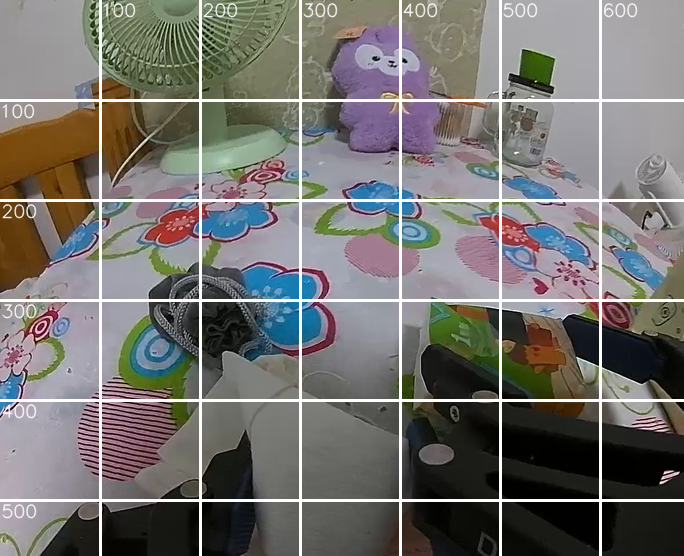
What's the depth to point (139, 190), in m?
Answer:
about 0.366 m
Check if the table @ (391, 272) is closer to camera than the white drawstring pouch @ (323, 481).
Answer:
no
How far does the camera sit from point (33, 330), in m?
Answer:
about 0.183 m
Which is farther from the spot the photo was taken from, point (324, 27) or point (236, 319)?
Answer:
point (324, 27)
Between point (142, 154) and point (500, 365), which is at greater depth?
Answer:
point (142, 154)
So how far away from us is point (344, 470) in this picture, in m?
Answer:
about 0.082 m
